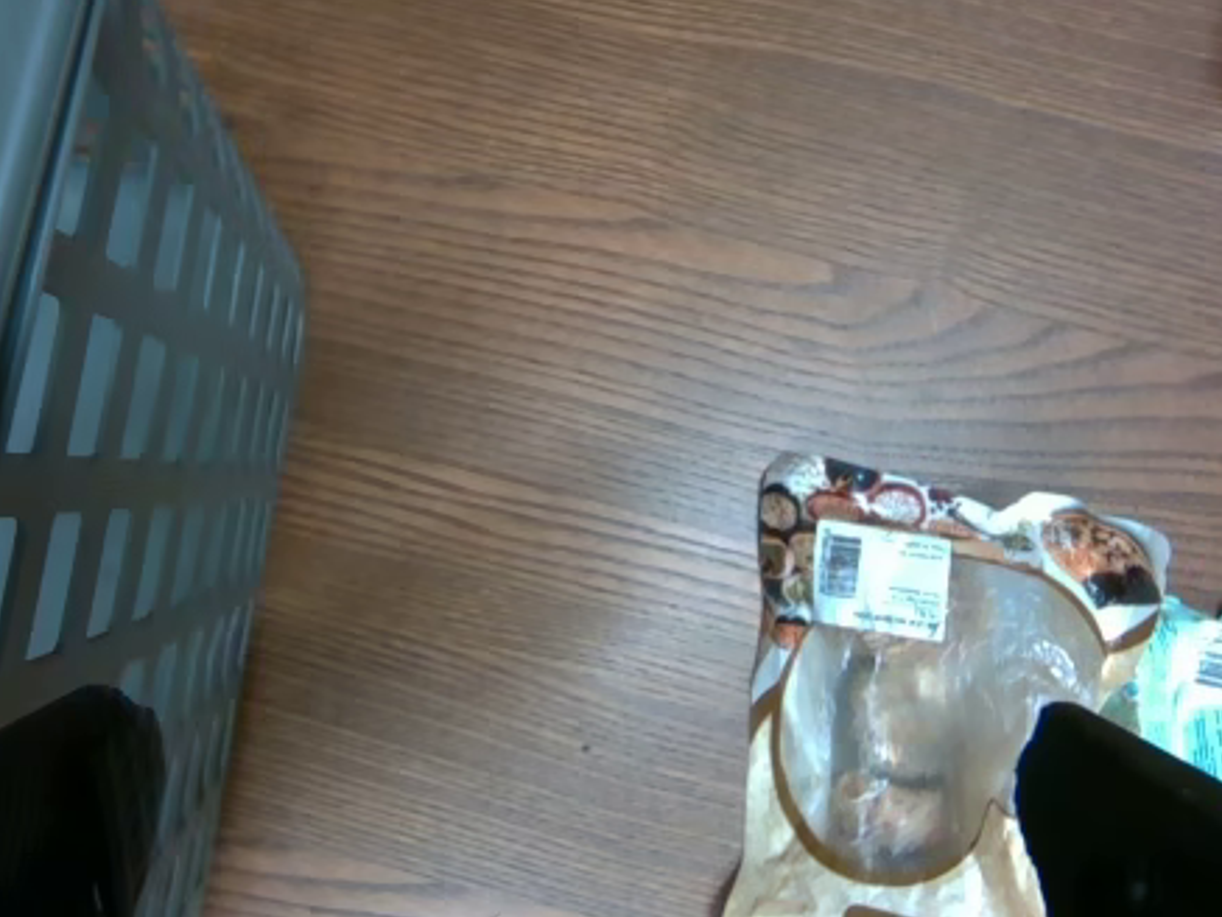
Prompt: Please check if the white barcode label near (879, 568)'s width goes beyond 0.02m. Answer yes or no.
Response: Yes.

